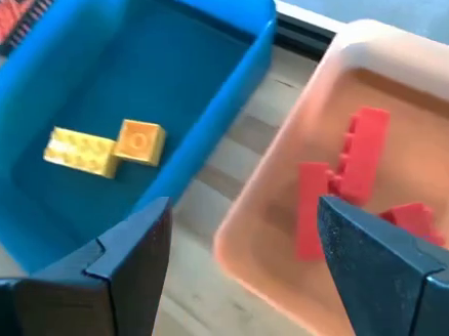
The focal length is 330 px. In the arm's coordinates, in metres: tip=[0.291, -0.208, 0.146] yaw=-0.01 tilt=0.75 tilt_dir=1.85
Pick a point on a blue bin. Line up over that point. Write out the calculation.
Blue bin: at (220, 49)
Going straight down, the gripper lands at: (283, 246)
Offset right in the image ≈ -0.045 m
Offset up in the image ≈ 0.182 m
Image right, in the arm's axes = (cos(yaw), sin(yaw)) = (cos(-0.01), sin(-0.01)) = (1.000, -0.010)
Image up, in the arm's axes = (-sin(yaw), cos(yaw)) = (0.010, 1.000)
Move = offset right × image right + offset up × image up = -0.045 × (1.000, -0.010) + 0.182 × (0.010, 1.000) = (-0.043, 0.182) m
Target = tip + move = (0.291, -0.208) + (-0.043, 0.182) = (0.248, -0.026) m
Distance to move = √((-0.043)² + 0.182²) = 0.187 m
Lined up already (within 0.02 m)? 0.187 ≥ 0.02, so no
